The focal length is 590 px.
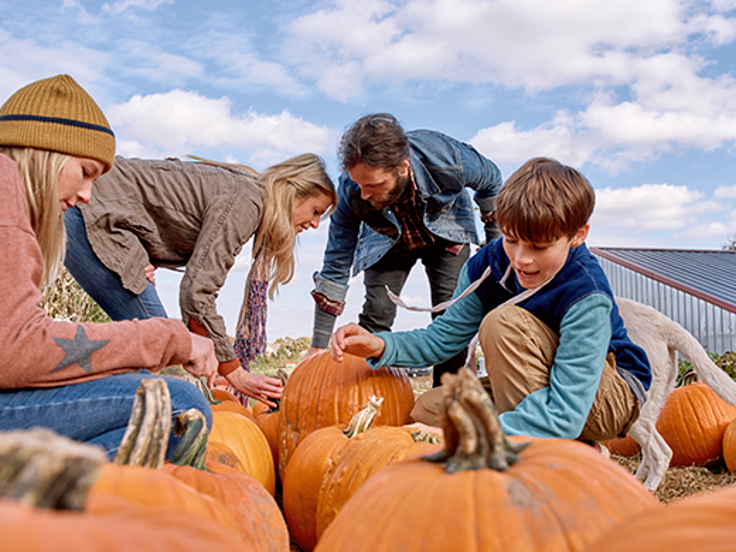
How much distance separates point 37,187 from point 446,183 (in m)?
2.61

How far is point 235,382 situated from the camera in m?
3.41

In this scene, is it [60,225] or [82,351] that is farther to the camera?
[60,225]

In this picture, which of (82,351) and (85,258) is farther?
(85,258)

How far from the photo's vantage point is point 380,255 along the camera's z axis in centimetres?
402

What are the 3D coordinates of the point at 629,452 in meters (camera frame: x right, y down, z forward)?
(1.86, 1.25, 4.15)

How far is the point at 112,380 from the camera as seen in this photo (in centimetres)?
177

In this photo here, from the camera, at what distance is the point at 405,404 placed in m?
3.13

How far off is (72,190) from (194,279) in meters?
1.22

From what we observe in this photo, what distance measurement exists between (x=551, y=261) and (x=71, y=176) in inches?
69.9

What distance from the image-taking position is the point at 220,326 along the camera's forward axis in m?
3.30

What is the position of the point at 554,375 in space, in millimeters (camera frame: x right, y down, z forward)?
(688, 368, 2161)

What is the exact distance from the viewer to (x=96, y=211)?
3117mm

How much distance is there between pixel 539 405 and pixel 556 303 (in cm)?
52

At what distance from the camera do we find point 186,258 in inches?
146

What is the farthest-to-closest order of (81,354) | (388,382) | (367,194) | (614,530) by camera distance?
(367,194) > (388,382) > (81,354) > (614,530)

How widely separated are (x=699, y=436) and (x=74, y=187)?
414 centimetres

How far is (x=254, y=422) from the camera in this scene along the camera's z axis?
3.23m

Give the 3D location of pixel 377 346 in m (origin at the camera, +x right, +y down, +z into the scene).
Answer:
(0.05, 0.34, 2.88)

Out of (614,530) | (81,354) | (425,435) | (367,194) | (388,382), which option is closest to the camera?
(614,530)

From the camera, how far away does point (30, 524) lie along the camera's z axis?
1.90 feet

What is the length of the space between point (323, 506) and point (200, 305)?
65.5 inches

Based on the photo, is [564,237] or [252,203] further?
[252,203]
